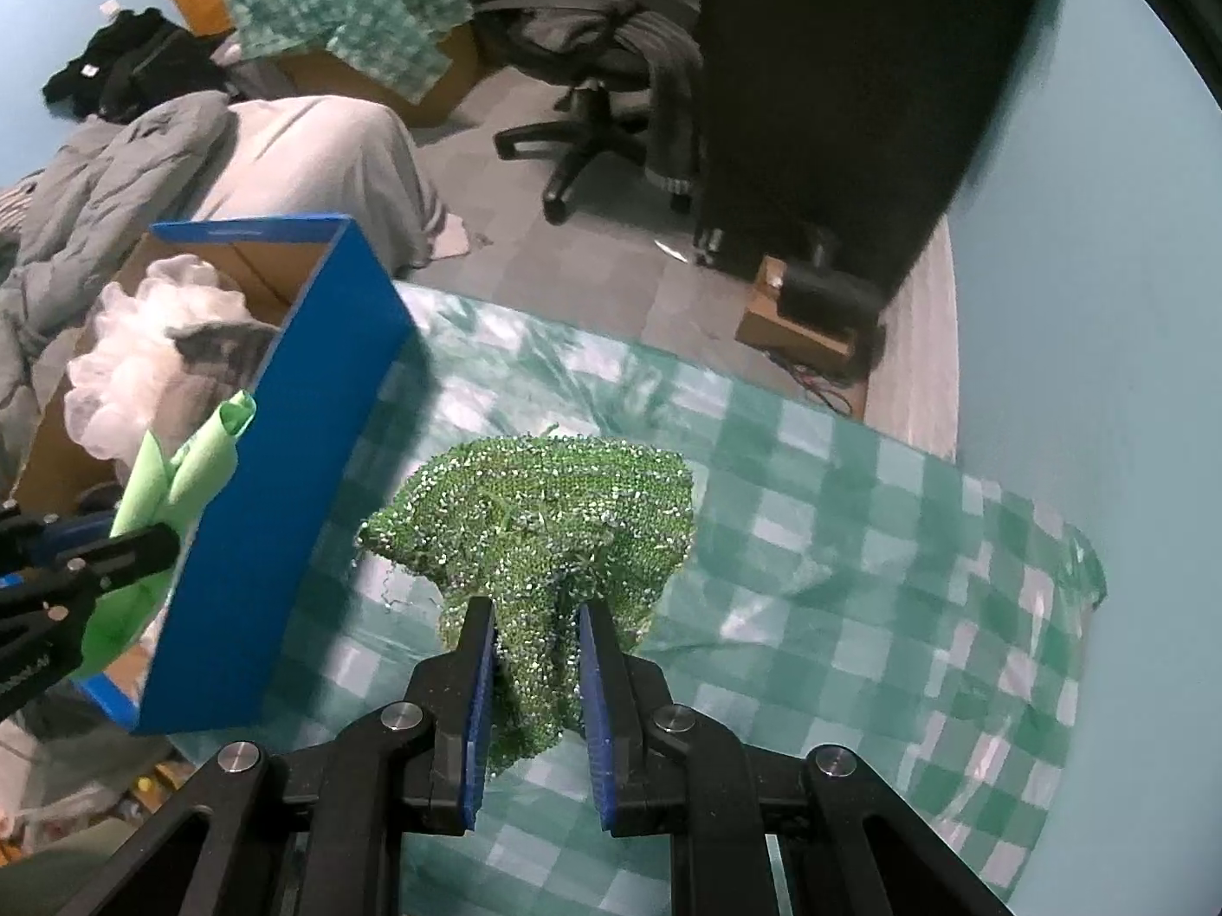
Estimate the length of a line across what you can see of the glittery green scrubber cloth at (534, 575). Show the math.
True span ≈ 8.0 cm
Endpoints: (439, 634), (692, 479)
Span in pixels = √((692 − 439)² + (634 − 479)²) = 297 px
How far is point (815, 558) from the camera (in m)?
0.276
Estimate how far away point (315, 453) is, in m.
0.301
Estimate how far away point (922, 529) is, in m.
0.266
